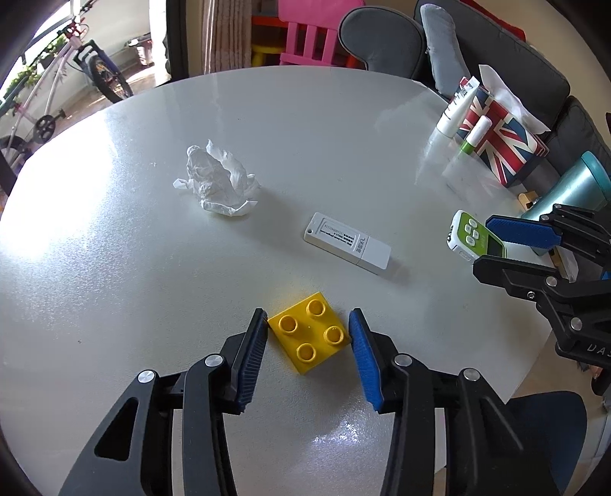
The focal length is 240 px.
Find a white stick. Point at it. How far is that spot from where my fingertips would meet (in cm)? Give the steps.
Where the fingertips would meet: at (308, 320), depth ≈ 13.1 cm
White stick: at (347, 243), depth ≈ 14.7 cm
Ahead = object depth - fingertip depth = 14.7 - 13.1 = 1.6 cm
Right of the fingertips ≈ 2.5 cm
Down from the fingertips ≈ -4.4 cm
Total distance = √(ahead² + right² + down²) = √(1.6² + 2.5² + (-4.4)²) = 5.3 cm
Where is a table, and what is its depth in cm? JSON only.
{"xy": [343, 126], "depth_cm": 22.4}
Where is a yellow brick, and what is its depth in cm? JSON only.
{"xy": [309, 336], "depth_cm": 11.0}
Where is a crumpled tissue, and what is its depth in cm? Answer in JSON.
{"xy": [217, 183], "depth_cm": 13.3}
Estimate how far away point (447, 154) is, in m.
0.24
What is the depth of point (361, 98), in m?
0.27
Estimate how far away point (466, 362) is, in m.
0.13
